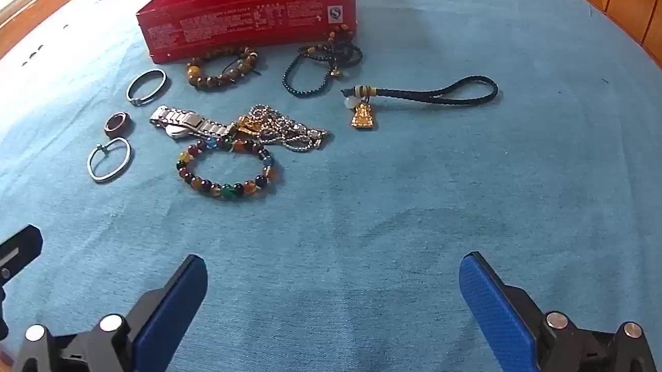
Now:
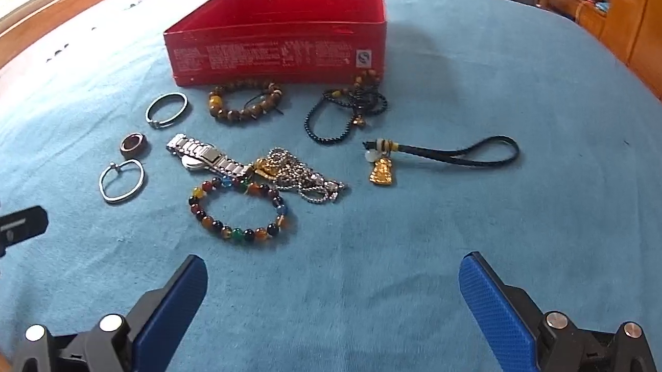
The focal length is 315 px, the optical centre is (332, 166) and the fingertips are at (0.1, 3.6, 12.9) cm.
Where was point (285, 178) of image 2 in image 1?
[268, 131]
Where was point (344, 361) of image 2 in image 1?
[344, 302]
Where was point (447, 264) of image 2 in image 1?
[435, 198]
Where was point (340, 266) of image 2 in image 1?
[330, 209]
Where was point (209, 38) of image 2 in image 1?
[182, 12]
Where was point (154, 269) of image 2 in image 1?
[148, 237]
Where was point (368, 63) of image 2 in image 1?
[339, 17]
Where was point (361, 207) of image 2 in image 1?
[345, 151]
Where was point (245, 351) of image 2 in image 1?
[245, 304]
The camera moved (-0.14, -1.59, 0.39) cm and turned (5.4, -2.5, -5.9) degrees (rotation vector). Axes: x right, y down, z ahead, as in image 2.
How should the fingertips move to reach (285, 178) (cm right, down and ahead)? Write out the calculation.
Match in image 1: (268, 131)
Lens distortion: small
With the camera's turn undone = (268, 131) rotated by (-5.4, 2.5, 5.9) degrees = (285, 155)
Shift in y = 155 - 178 = -23 px
Pixels from centre = 155 - 166 = -11 px
Depth = (focal length × move down - pixels from centre × move ahead) / shift = (315 × (-1.59) - (-11) × 0.39) / (-23) = (-500.85 - (-4.29)) / (-23) = -496.56 / (-23) = 21.6 cm
Right of the camera = (x - centre x) × depth / focal length = (285 - 332) × 21.6 / 315 = -3.2 cm
Down from the camera = (y - centre y) × depth / focal length = (178 - 166) × 21.6 / 315 = 0.8 cm
Offset = (right, down, depth) - fingertips = (-3.2, 0.8, 21.6) - (0.1, 3.6, 12.9) = (-3.3, -2.8, 8.7) cm
Between the fingers? no
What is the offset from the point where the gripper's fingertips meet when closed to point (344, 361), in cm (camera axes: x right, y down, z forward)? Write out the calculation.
Match in image 1: (344, 302)
Lens distortion: too large to triangulate
Depth by eye ≈ 13.7 cm
Right of the camera ≈ 0.6 cm
Down from the camera ≈ 9.9 cm
Offset = (right, down, depth) - fingertips = (0.6, 9.9, 13.7) - (0.1, 3.6, 12.9) = (0.5, 6.3, 0.8) cm
Between the fingers? no
